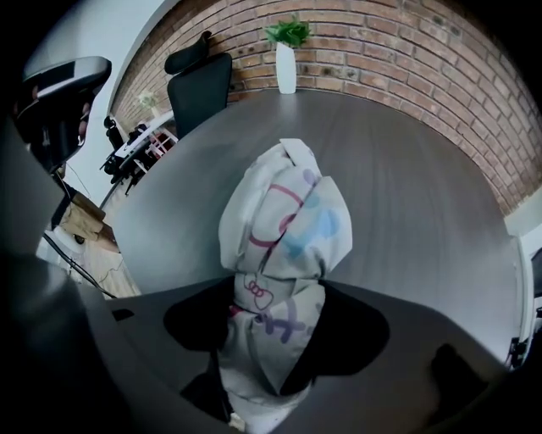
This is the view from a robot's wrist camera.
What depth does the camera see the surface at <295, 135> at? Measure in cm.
Roughly 21.6 cm
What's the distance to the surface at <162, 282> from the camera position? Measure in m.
Roughly 0.114 m
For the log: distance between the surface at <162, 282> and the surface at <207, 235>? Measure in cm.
Roughly 8.3 cm
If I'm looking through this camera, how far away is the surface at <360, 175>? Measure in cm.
Roughly 15.5 cm
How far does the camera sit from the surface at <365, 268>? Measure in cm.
Roughly 10.2 cm
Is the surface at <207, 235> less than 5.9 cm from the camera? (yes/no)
No
